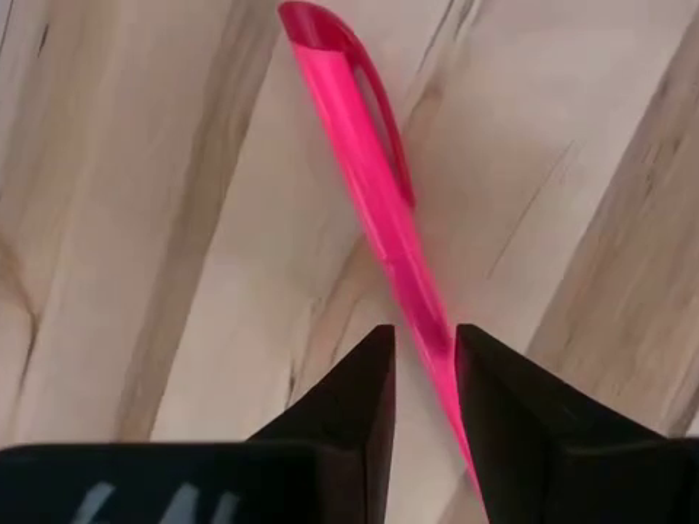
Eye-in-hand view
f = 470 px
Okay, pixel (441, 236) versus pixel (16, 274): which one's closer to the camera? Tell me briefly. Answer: pixel (441, 236)
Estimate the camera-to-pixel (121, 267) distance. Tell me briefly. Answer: Approximately 14.1 cm.
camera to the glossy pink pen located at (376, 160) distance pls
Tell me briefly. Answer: It's roughly 11.1 cm from the lens.
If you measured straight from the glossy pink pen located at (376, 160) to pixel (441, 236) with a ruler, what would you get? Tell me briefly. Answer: My estimate is 2.5 cm.
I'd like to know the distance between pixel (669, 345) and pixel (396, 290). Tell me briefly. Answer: I'd say 6.8 cm.
